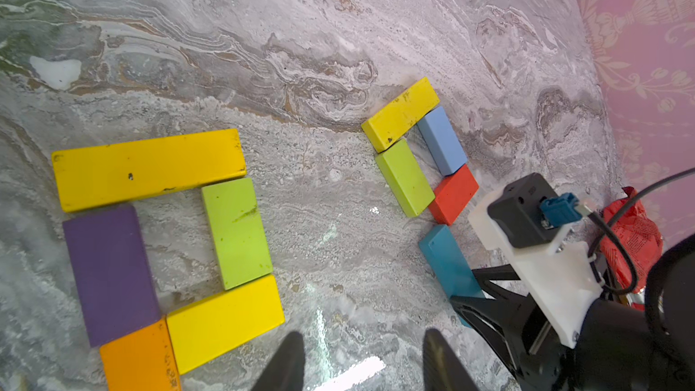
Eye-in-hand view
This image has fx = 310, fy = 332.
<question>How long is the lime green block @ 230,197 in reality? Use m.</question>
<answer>0.060</answer>
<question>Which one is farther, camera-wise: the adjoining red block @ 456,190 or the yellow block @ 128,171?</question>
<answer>adjoining red block</answer>
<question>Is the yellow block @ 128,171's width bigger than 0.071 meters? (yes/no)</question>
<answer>No</answer>
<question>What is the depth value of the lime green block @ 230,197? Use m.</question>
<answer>0.192</answer>
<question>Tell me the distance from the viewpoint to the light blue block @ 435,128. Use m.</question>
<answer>0.299</answer>
